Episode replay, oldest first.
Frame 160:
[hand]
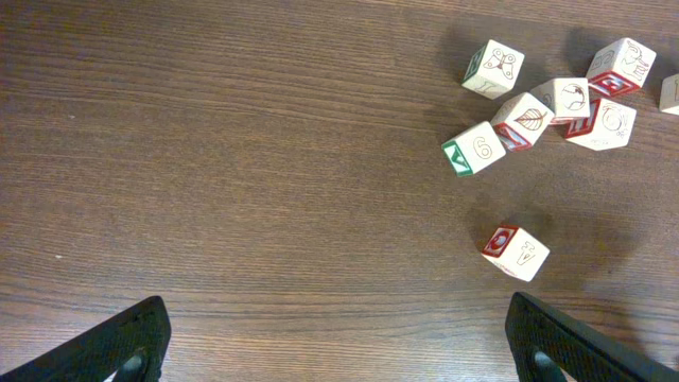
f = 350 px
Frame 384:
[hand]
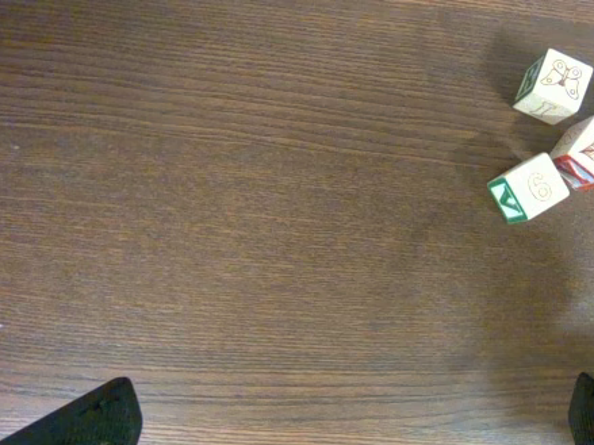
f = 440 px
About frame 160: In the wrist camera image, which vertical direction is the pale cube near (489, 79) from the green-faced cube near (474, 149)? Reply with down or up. Up.
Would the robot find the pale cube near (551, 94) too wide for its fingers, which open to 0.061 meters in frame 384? No.
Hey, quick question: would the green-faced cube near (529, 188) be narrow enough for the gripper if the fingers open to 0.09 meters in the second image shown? Yes.
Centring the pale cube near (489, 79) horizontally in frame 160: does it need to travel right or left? Left.
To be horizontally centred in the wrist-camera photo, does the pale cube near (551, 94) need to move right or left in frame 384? Left.
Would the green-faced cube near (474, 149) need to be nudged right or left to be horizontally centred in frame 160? Left.
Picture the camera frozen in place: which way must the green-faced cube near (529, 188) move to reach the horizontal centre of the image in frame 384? Left.
